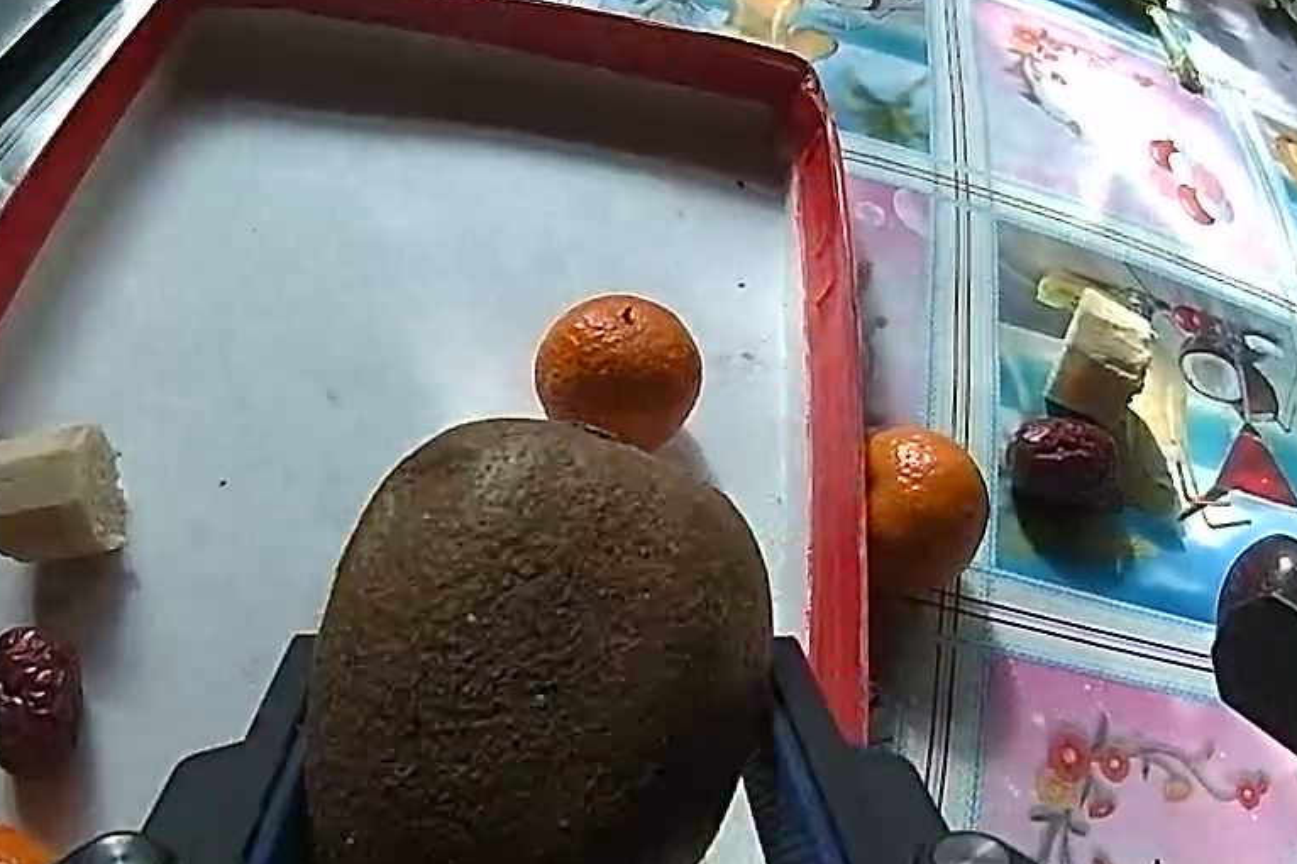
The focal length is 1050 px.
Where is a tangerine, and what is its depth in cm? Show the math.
Location: (618, 365)
Opposite edges: (542, 339), (698, 392)
Apparent size = √((698 - 542)² + (392 - 339)²) = 165 px
Actual size ≈ 3.4 cm
Depth = focal length · actual size / apparent size = 1050 · 3.4 / 165 = 21.6 cm
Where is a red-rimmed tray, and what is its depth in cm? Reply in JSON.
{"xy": [307, 227], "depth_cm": 26.5}
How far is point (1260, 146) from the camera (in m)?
0.36
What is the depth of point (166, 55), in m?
0.29
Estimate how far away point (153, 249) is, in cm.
25.6
